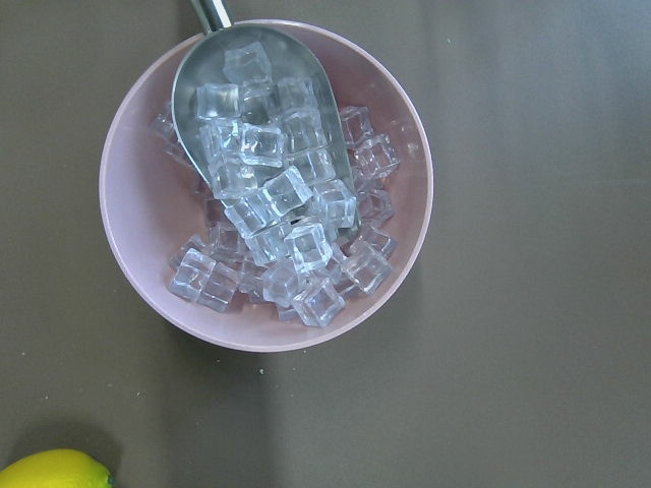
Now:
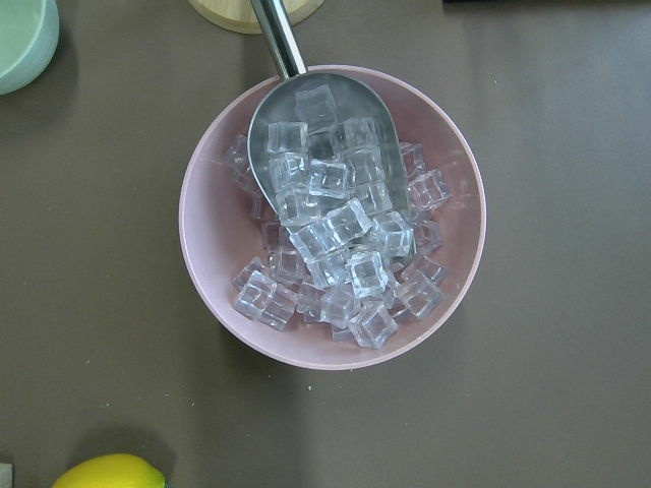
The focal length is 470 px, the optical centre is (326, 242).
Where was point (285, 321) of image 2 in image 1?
[226, 302]
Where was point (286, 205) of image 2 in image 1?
[219, 177]
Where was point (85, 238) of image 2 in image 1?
[13, 221]
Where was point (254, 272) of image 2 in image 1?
[190, 251]
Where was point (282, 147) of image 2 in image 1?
[212, 113]
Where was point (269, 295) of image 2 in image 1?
[205, 274]
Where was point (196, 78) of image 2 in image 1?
[128, 44]
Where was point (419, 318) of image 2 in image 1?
[367, 293]
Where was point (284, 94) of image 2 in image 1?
[210, 52]
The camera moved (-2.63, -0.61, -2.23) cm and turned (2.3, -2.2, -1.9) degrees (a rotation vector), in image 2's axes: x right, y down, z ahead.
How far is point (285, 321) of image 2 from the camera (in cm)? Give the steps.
Match in image 1: (226, 302)
Lens distortion: small
Without the rotation = (226, 302) rotated by (-2.3, 2.2, 1.9) degrees = (242, 318)
Parallax in x = 242 − 285 = -43 px
Pixels from centre = 242 − 326 = -84 px
Depth = (focal length × move right − pixels from centre × move ahead) ÷ parallax = (470 × (-2.63) − (-84) × (-2.23)) ÷ (-43) = (-1236.1 − 187.32) ÷ (-43) = -1423.42 ÷ (-43) = 33.1 cm
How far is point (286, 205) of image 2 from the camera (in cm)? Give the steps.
Match in image 1: (219, 177)
Lens distortion: small
Without the rotation = (219, 177) rotated by (-2.3, 2.2, 1.9) degrees = (240, 193)
Parallax in x = 240 − 286 = -46 px
Pixels from centre = 240 − 326 = -86 px
Depth = (focal length × move right − pixels from centre × move ahead) ÷ parallax = (470 × (-2.63) − (-86) × (-2.23)) ÷ (-46) = (-1236.1 − 191.78) ÷ (-46) = -1427.88 ÷ (-46) = 31.0 cm
